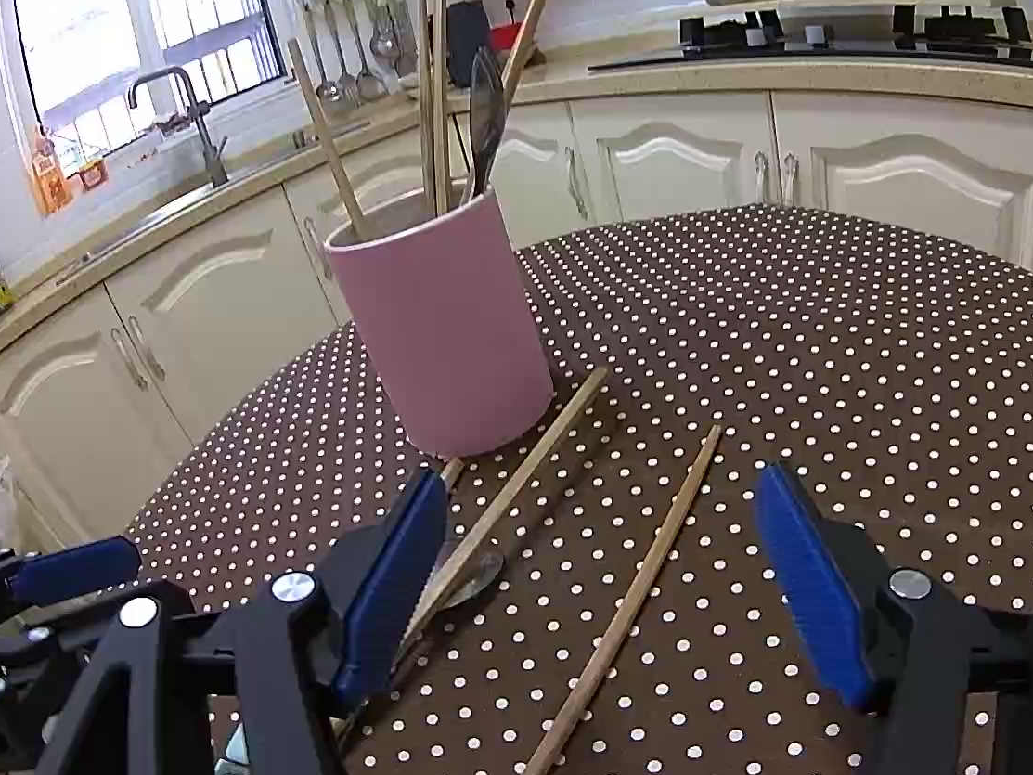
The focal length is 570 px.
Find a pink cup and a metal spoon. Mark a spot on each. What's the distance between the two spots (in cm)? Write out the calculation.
Pink cup: at (436, 295), depth ≈ 21.8 cm
Metal spoon: at (368, 85), depth ≈ 154.4 cm
Offset in the image plane ≈ 97.5 cm
Depth offset = 154.4 − 21.8 = 132.6 cm
Straight-line distance = √(offset in the image plane² + depth offset²) = √(97.5² + 132.6²) = 164.6 cm
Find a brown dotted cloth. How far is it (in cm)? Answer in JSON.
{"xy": [951, 404], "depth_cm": 21.1}
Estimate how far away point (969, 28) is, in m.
0.638
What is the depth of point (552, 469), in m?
0.234
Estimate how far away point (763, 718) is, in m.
0.126
